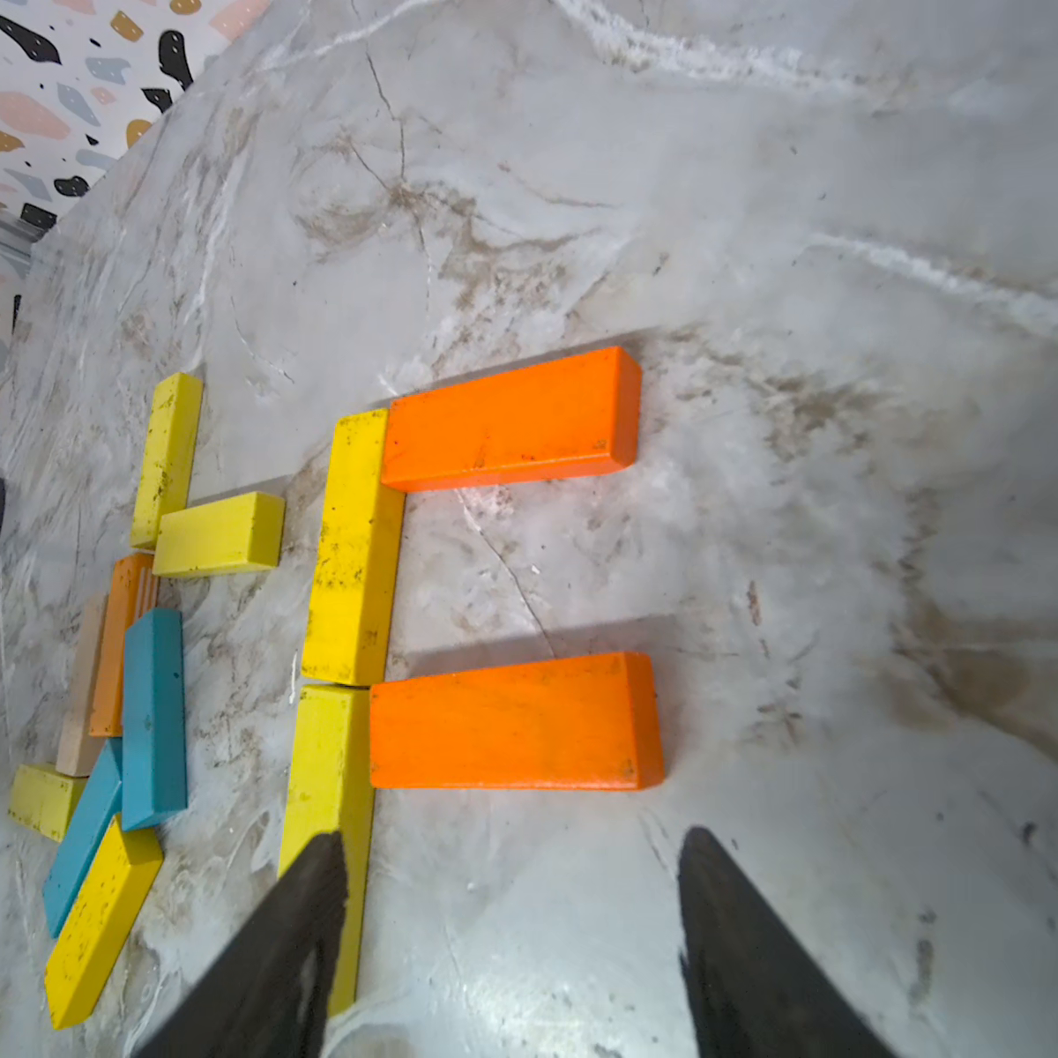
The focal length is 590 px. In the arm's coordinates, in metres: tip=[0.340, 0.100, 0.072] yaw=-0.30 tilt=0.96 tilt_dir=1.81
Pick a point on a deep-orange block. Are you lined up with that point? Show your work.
Deep-orange block: at (555, 725)
Spot straight below the gripper: (660, 823)
Offset right in the picture ≈ -0.019 m
Offset up in the picture ≈ 0.020 m
Picture right, in the arm's axes = (cos(yaw), sin(yaw)) = (cos(-0.30), sin(-0.30)) = (0.955, -0.296)
Picture up, in the arm's axes = (-sin(yaw), cos(yaw)) = (0.296, 0.955)
Move = offset right × picture right + offset up × picture up = -0.019 × (0.955, -0.296) + 0.020 × (0.296, 0.955) = (-0.012, 0.025) m
New position = tip + move = (0.340, 0.100) + (-0.012, 0.025) = (0.328, 0.125) m
Distance to move = √((-0.012)² + 0.025²) = 0.028 m
Lined up (within 0.02 m)? 0.028 ≥ 0.02, so no
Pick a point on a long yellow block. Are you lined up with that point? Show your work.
Long yellow block: at (350, 607)
Spot straight below the gripper: (660, 823)
Offset right in the picture ≈ -0.098 m
Offset up in the picture ≈ 0.056 m
Picture right, in the arm's axes = (cos(yaw), sin(yaw)) = (cos(-0.30), sin(-0.30)) = (0.955, -0.296)
Picture up, in the arm's axes = (-sin(yaw), cos(yaw)) = (0.296, 0.955)
Move = offset right × picture right + offset up × picture up = -0.098 × (0.955, -0.296) + 0.056 × (0.296, 0.955) = (-0.077, 0.082) m
New position = tip + move = (0.340, 0.100) + (-0.077, 0.082) = (0.263, 0.182) m
Distance to move = √((-0.077)² + 0.082²) = 0.112 m
Lined up (within 0.02 m)? 0.112 ≥ 0.02, so no
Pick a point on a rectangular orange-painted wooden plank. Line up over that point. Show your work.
Rectangular orange-painted wooden plank: at (132, 600)
Spot straight below the gripper: (660, 823)
Offset right in the picture ≈ -0.279 m
Offset up in the picture ≈ 0.078 m
Picture right, in the arm's axes = (cos(yaw), sin(yaw)) = (cos(-0.30), sin(-0.30)) = (0.955, -0.296)
Picture up, in the arm's axes = (-sin(yaw), cos(yaw)) = (0.296, 0.955)
Move = offset right × picture right + offset up × picture up = -0.279 × (0.955, -0.296) + 0.078 × (0.296, 0.955) = (-0.243, 0.157) m
New position = tip + move = (0.340, 0.100) + (-0.243, 0.157) = (0.097, 0.257) m
Distance to move = √((-0.243)² + 0.157²) = 0.289 m
Lined up before the move (within 0.02 m)? 0.289 ≥ 0.02, so no
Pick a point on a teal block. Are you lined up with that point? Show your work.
Teal block: at (156, 755)
Spot straight below the gripper: (660, 823)
Offset right in the picture ≈ -0.229 m
Offset up in the picture ≈ 0.009 m
Picture right, in the arm's axes = (cos(yaw), sin(yaw)) = (cos(-0.30), sin(-0.30)) = (0.955, -0.296)
Picture up, in the arm's axes = (-sin(yaw), cos(yaw)) = (0.296, 0.955)
Move = offset right × picture right + offset up × picture up = -0.229 × (0.955, -0.296) + 0.009 × (0.296, 0.955) = (-0.216, 0.076) m
New position = tip + move = (0.340, 0.100) + (-0.216, 0.076) = (0.124, 0.176) m
Distance to move = √((-0.216)² + 0.076²) = 0.229 m
Lined up (within 0.02 m)? 0.229 ≥ 0.02, so no
